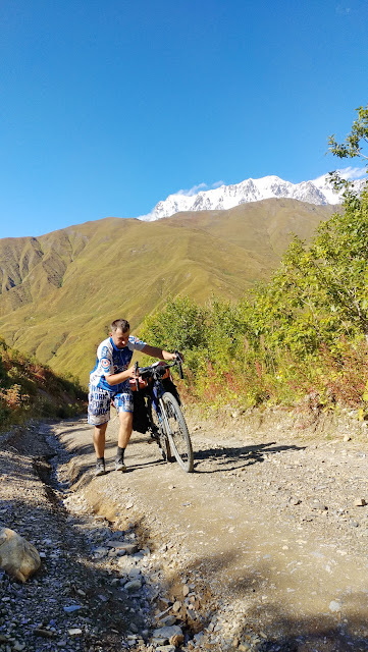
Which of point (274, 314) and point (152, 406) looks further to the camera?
point (274, 314)

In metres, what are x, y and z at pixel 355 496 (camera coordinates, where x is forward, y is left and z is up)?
(3.82, -1.73, -1.72)

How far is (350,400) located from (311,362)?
1101 mm

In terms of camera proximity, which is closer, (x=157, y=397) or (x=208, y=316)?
(x=157, y=397)

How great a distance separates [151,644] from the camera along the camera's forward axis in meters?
2.30

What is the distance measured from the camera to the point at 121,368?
6.13 meters

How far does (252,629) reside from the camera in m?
2.18

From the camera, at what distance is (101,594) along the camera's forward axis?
2828 millimetres

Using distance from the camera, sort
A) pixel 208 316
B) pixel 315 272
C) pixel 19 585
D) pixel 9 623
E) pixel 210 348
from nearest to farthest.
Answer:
1. pixel 9 623
2. pixel 19 585
3. pixel 315 272
4. pixel 210 348
5. pixel 208 316

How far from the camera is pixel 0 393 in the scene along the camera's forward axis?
1588cm

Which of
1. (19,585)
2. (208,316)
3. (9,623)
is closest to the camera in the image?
(9,623)

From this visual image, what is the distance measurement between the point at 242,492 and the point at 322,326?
408cm

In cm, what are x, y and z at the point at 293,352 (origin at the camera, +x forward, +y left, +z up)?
(783, -226, -56)

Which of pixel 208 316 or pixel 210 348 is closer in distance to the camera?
pixel 210 348

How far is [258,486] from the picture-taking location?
4457 mm

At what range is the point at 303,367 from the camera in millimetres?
7496

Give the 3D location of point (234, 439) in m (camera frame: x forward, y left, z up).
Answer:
(7.99, -1.08, -2.40)

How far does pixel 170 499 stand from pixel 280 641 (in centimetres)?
248

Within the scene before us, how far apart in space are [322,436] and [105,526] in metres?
3.99

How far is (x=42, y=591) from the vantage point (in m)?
2.69

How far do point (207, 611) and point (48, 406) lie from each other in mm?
29960

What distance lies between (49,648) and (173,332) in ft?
65.9

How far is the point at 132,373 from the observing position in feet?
17.8
